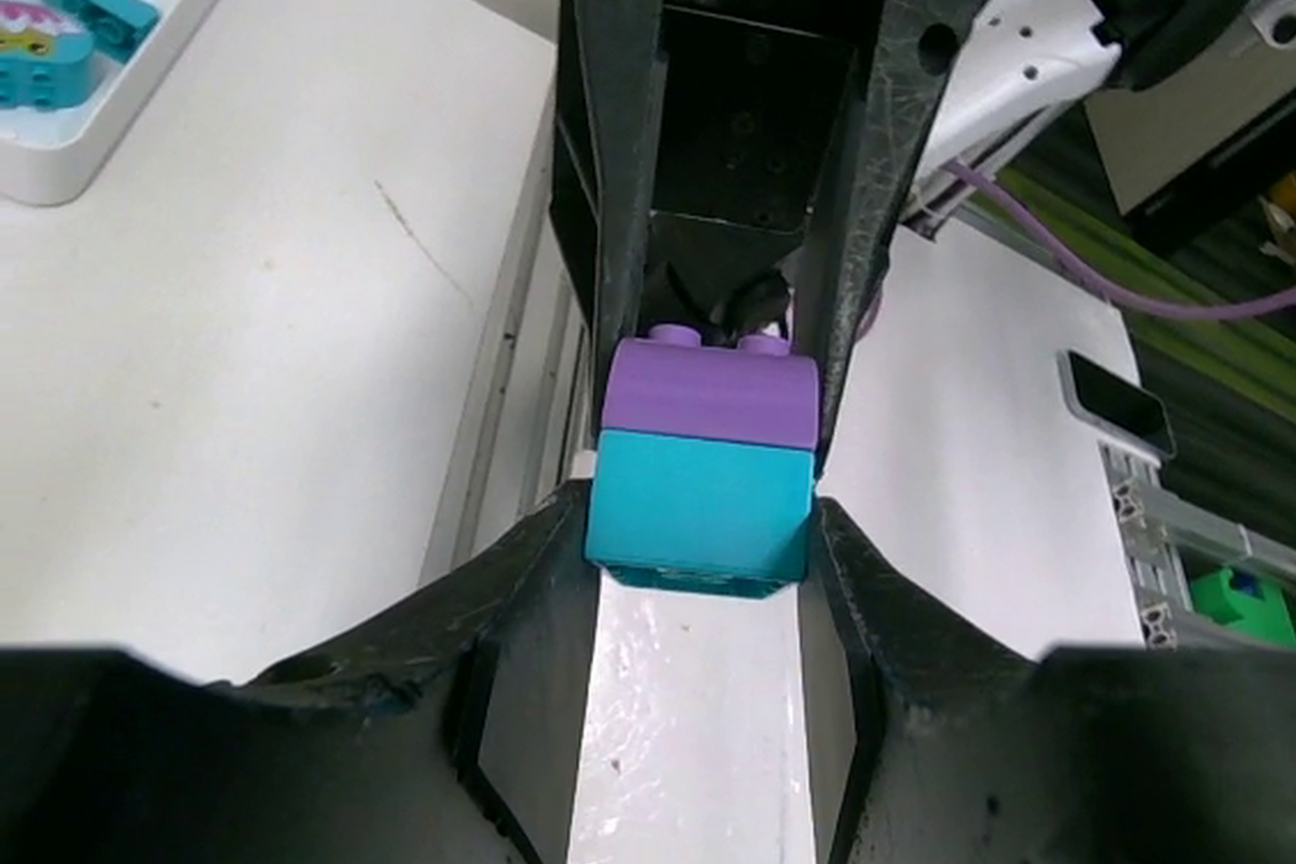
If you swept your eyes up from the bottom edge of the picture, which of the purple brick at (676, 389) or the lego at (109, 10) would you come to first? -> The purple brick.
A robot must reject the incorrect claim about distance to the camera. Which does it reject: the lego at (109, 10) is nearer or the purple brick at (676, 389) is nearer? -> The lego is nearer.
If the frame were rotated by two half-turns, where would the purple brick at (676, 389) sit relative to the lego at (109, 10), right or left? -> Right.
With x increasing toward the image's left edge, which of the lego at (109, 10) or the purple brick at (676, 389) has the smaller x? -> The purple brick.
Would `dist(the lego at (109, 10)) < dist(the purple brick at (676, 389))` evaluate to true, with dist measured from the camera? -> No.
